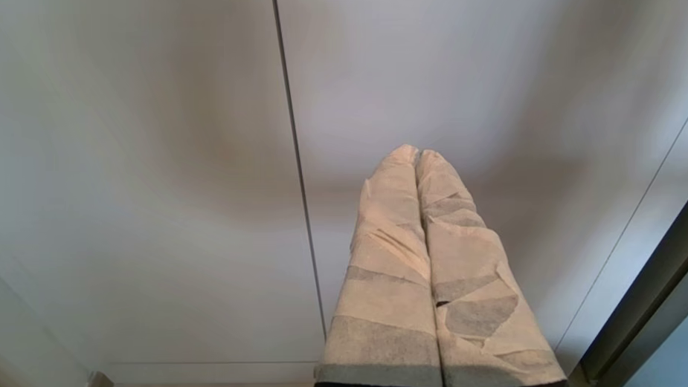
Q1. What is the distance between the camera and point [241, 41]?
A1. 46.5cm

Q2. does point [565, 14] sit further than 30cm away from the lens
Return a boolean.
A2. true

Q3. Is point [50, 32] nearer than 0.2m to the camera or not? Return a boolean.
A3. false

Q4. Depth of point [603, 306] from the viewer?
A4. 82.6cm

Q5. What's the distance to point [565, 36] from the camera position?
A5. 46.2cm

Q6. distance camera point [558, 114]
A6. 53.1cm

